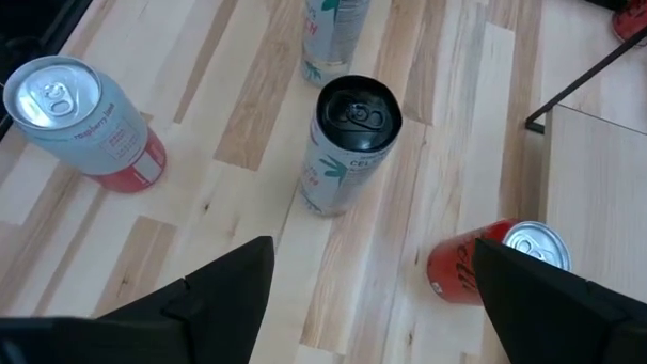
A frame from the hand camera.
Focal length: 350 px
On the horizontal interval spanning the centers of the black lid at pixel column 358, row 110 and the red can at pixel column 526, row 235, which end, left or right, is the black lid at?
Left.
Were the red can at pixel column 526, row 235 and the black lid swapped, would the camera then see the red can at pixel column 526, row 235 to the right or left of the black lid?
Left.
